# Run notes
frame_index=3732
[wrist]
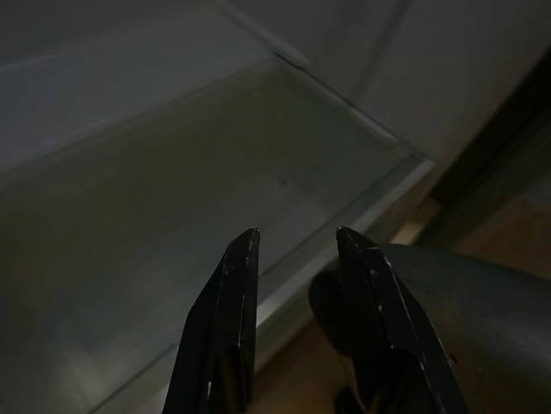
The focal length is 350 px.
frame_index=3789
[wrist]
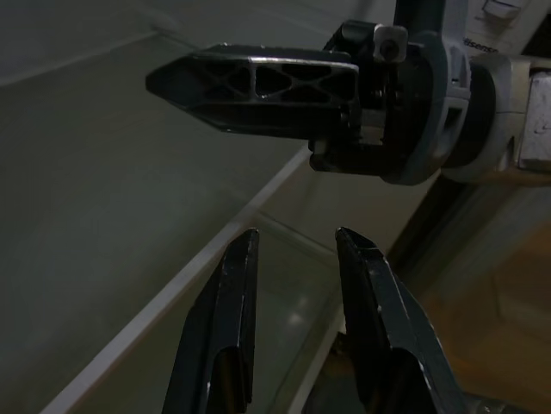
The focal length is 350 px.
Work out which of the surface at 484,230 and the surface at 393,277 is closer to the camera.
The surface at 393,277.
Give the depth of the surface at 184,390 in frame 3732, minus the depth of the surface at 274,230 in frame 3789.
-50.8 centimetres.
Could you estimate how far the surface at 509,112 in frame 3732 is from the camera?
34.7 centimetres.
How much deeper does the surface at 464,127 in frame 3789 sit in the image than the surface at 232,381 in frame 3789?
6.4 centimetres.
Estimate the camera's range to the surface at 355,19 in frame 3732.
39.9 centimetres.
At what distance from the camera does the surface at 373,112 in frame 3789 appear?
12.6 centimetres.
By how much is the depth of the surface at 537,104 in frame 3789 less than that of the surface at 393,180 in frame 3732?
30.4 centimetres.
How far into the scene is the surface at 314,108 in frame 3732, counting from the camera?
52.2 centimetres.
